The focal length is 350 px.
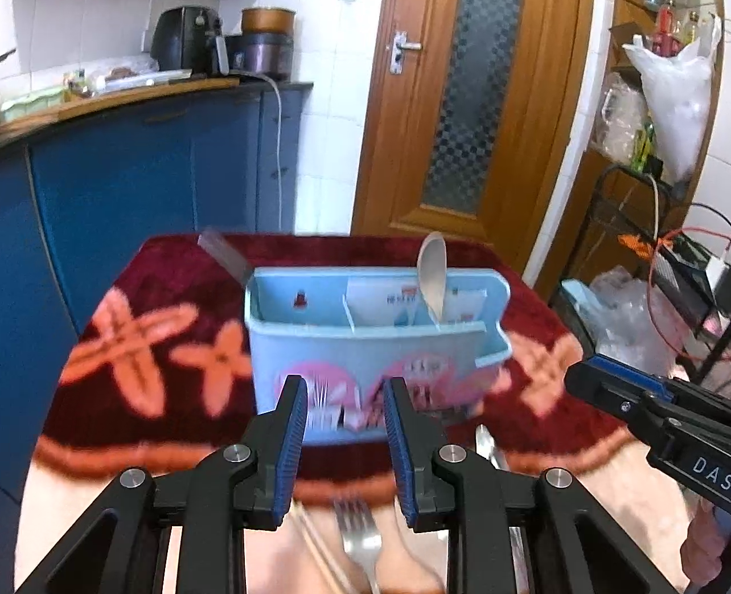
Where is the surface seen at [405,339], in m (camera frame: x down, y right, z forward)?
(0.024, 0.023, 0.200)

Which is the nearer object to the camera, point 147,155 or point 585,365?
point 585,365

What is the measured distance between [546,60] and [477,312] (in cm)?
137.7

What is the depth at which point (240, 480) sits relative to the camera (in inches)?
2.78

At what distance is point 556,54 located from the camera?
3.324ft

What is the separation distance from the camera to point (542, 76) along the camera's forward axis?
108.2 cm

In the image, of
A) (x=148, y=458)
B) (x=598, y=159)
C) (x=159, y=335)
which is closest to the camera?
(x=148, y=458)

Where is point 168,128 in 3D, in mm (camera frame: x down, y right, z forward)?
(-399, -460, 667)

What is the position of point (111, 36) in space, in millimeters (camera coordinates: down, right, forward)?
(-893, -850, 704)

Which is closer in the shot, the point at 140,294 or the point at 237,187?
the point at 140,294

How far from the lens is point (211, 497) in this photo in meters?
0.061

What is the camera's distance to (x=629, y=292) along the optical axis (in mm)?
473

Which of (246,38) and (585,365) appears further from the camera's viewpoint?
(246,38)

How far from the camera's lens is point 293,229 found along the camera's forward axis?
1.736m

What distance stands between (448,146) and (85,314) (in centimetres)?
136.5

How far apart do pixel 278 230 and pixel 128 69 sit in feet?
3.196

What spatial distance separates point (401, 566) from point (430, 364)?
0.452 feet

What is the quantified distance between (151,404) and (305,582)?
0.184 meters

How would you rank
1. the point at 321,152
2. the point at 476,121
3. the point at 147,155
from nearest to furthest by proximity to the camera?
the point at 147,155 → the point at 476,121 → the point at 321,152

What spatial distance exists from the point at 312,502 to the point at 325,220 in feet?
5.165

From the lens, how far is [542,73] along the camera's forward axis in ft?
3.531

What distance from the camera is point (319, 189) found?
5.274 ft

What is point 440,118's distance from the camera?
1.259 metres
